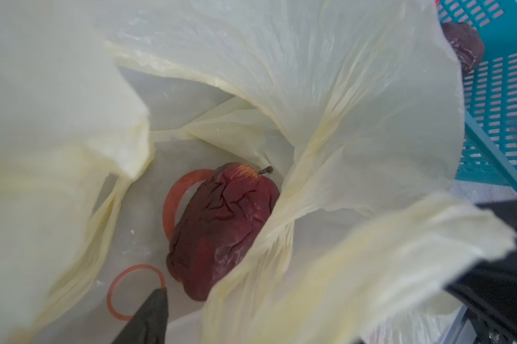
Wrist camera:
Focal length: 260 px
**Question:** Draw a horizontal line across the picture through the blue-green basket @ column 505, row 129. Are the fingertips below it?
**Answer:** Yes

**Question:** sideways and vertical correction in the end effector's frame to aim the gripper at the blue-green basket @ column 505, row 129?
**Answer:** Right: 0.288m, then down: 0.020m

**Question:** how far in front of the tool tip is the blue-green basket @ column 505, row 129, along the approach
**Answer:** 0.199m

